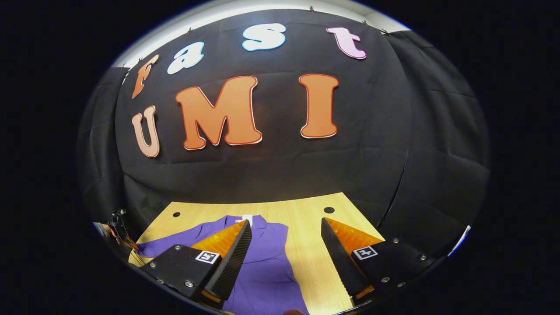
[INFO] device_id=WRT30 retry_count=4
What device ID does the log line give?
The log line gives the device ID as WRT30.
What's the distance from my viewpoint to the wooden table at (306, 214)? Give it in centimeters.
61.1 centimeters
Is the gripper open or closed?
It is open.
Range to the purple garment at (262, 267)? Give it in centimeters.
31.3 centimeters
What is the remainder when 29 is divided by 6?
The remainder is 5.
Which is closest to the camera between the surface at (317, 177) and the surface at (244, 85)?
the surface at (244, 85)
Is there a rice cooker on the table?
No, there isn't.
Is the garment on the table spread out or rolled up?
The garment is lying spread out on the table.
